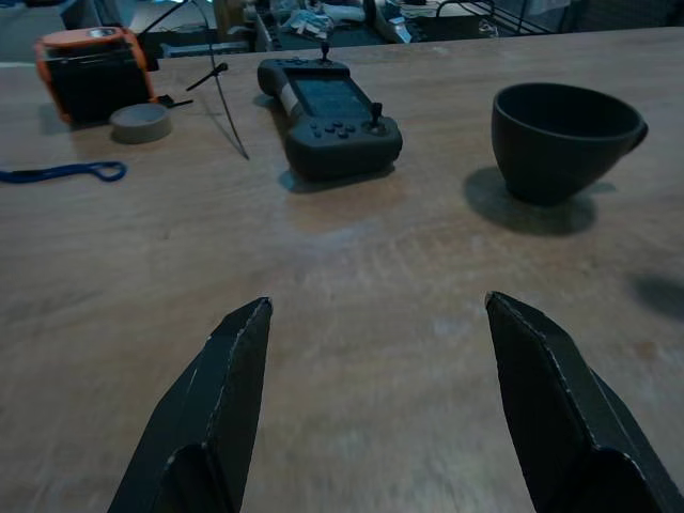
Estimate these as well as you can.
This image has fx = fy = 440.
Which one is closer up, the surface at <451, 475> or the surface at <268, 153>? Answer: surface at <451, 475>
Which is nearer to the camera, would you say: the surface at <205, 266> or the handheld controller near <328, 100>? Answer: surface at <205, 266>
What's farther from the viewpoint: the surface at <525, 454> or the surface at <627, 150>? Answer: surface at <627, 150>
